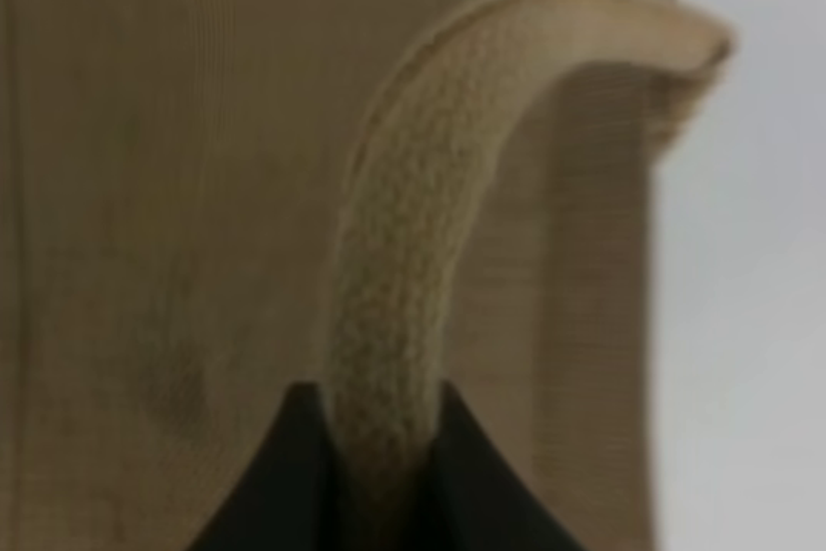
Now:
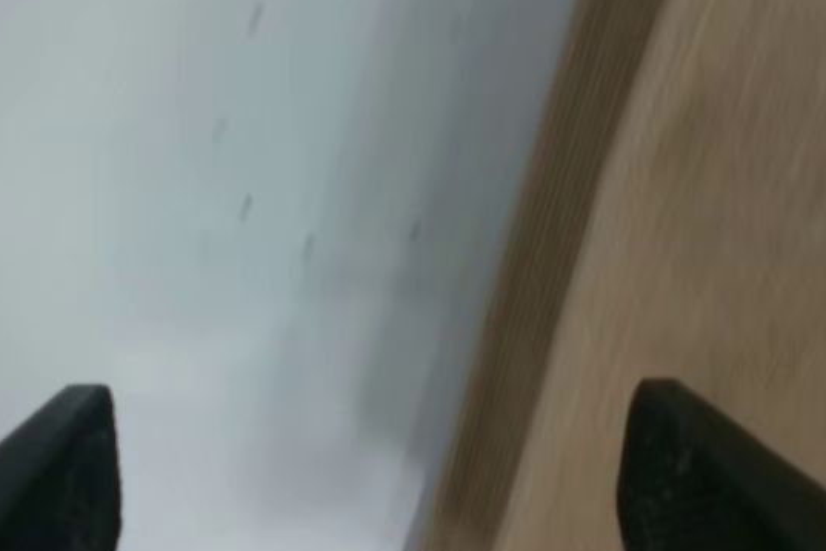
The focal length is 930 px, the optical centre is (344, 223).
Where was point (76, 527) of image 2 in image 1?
on the gripper
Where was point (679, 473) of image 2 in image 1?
on the gripper
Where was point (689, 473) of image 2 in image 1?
on the gripper
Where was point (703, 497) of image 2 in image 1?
on the gripper
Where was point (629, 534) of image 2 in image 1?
on the gripper
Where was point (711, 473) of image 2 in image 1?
on the gripper
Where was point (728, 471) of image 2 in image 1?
on the gripper
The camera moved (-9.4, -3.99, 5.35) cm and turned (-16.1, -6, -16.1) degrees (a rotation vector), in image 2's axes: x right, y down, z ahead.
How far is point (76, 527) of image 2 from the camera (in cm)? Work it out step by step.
In image 1: it moves with the camera, so can't triangulate
Depth by eye ≈ 10.7 cm
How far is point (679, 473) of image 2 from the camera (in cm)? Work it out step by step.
In image 1: it moves with the camera, so can't triangulate
Depth by eye ≈ 10.5 cm
